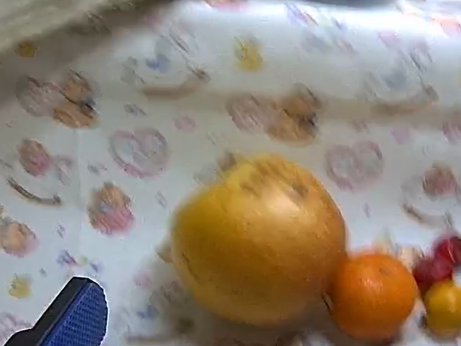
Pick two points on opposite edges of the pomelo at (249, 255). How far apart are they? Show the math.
True span ~ 8.3 cm
Edge pixels: (194, 298), (329, 194)
Span in pixels = sqrt((329 - 194)**2 + (298 - 194)**2) = 170 px
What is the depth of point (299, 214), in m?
0.200
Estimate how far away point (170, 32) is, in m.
0.231
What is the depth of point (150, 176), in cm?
27.2
